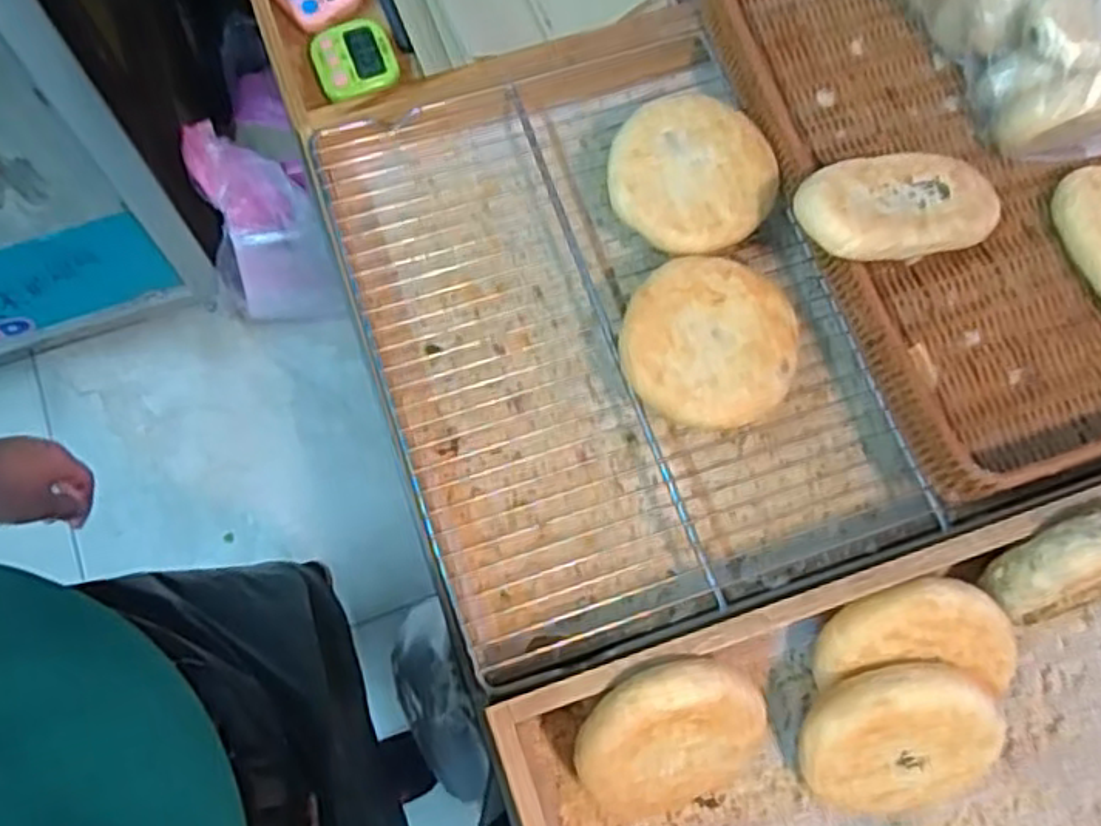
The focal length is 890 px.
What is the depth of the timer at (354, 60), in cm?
67.7
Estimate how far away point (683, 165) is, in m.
0.582
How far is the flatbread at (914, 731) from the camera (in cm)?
50.8
